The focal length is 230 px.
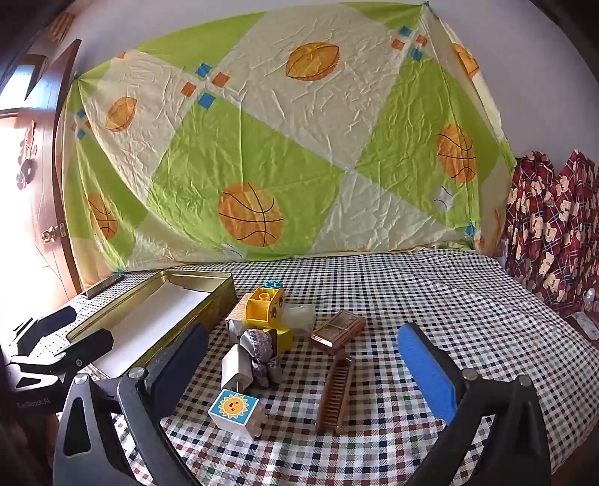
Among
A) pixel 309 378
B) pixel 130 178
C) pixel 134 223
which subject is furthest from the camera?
pixel 134 223

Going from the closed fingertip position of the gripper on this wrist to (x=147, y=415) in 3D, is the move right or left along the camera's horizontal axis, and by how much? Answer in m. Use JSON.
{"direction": "left", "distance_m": 0.046}

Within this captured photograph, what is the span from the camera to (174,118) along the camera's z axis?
43.9 cm

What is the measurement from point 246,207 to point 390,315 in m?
0.386

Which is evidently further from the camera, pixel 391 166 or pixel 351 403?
pixel 391 166

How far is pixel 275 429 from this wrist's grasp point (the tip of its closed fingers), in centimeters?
14.0

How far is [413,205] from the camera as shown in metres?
0.491

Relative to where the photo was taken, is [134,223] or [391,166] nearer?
[391,166]

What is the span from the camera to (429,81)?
0.374m

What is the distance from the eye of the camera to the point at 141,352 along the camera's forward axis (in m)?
0.264

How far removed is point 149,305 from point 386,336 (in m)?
0.437

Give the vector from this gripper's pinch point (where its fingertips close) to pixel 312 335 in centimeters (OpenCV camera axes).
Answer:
(1.2, 6.7, 16.3)

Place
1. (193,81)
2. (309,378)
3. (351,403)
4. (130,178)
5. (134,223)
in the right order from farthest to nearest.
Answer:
(134,223)
(130,178)
(193,81)
(309,378)
(351,403)

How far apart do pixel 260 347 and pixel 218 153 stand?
1.450 feet

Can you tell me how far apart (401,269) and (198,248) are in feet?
1.700

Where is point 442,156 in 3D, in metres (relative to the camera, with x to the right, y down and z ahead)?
(0.338, -0.243, 0.440)

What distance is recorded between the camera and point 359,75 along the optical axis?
1.292ft

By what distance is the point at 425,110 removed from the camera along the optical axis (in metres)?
0.406

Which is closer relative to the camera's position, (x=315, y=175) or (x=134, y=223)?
(x=315, y=175)

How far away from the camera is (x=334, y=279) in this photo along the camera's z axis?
45.9 cm

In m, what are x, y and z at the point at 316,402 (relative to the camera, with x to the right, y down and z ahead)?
(0.014, 0.151, 0.205)

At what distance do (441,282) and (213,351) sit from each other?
0.422 m

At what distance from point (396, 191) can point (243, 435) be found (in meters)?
0.528

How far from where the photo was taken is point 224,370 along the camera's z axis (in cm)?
22.9

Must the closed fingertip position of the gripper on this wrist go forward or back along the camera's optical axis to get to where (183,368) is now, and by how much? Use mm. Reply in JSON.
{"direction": "back", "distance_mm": 53}

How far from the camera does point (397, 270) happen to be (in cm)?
46.8

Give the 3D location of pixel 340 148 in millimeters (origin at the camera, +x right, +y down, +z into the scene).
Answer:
(85, -240, 461)
